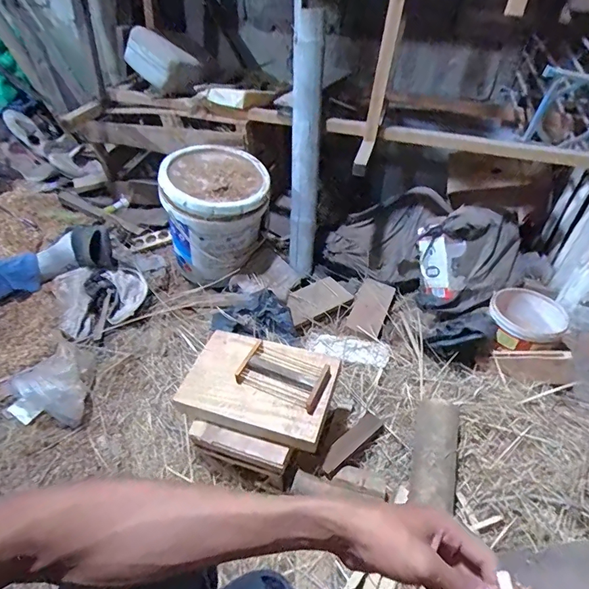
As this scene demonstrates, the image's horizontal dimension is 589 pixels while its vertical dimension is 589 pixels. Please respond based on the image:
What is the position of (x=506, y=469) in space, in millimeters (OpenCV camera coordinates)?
(414, 341, 808)

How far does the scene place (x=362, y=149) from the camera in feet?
3.454

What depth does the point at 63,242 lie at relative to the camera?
1.135m

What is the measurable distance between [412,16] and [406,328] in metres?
0.997

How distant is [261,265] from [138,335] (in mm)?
422

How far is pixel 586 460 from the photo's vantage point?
2.637 ft

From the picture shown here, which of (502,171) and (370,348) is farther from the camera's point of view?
(502,171)

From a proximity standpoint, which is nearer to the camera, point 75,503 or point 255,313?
point 75,503

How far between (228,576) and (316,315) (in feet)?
2.085

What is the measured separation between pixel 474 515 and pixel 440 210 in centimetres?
84.0

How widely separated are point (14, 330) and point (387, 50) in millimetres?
1183

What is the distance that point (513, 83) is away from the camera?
133.2 cm

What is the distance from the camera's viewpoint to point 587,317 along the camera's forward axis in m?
1.144

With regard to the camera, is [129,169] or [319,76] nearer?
[319,76]

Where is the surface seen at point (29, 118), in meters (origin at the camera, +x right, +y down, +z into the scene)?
(-0.973, -0.646, 1.520)

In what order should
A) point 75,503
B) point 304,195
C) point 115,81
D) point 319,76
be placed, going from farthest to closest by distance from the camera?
point 115,81 > point 304,195 > point 319,76 > point 75,503

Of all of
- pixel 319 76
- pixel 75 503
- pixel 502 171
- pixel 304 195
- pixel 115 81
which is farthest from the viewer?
pixel 115 81

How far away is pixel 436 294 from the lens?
3.910 feet

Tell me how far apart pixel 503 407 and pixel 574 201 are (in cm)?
70.8

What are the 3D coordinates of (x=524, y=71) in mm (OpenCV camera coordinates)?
(713, -688, 1279)

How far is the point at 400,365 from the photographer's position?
3.415ft

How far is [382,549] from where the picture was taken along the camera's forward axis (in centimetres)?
30.3

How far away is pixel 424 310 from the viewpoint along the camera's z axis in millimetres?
1225
